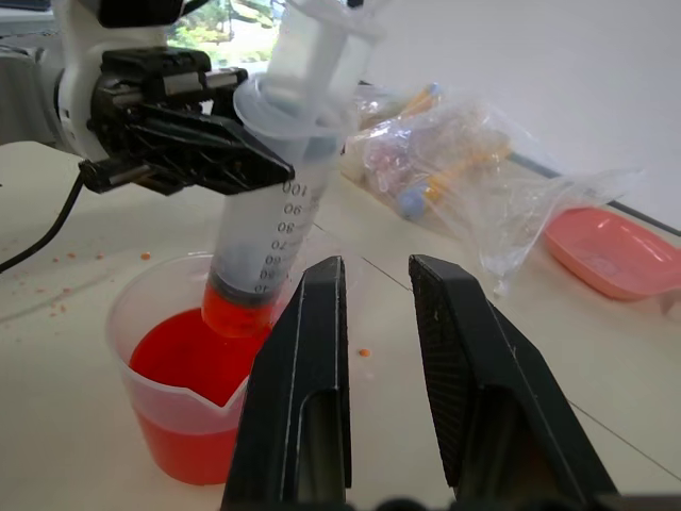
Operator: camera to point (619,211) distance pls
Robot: 0.625 m
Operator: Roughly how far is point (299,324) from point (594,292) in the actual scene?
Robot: 0.462 m
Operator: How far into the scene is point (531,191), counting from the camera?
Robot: 0.474 m
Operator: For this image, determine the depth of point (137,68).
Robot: 0.186 m
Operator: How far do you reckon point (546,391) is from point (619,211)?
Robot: 0.696 m
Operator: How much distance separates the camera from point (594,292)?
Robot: 0.437 m
